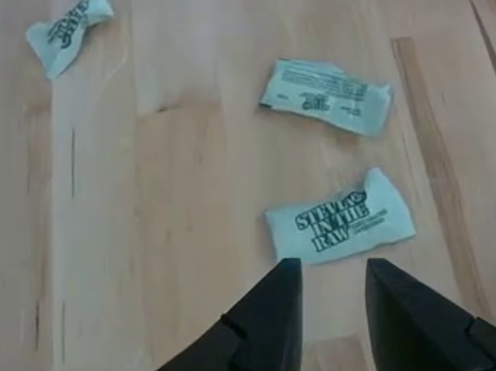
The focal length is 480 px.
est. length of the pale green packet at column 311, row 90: 5.8 cm.
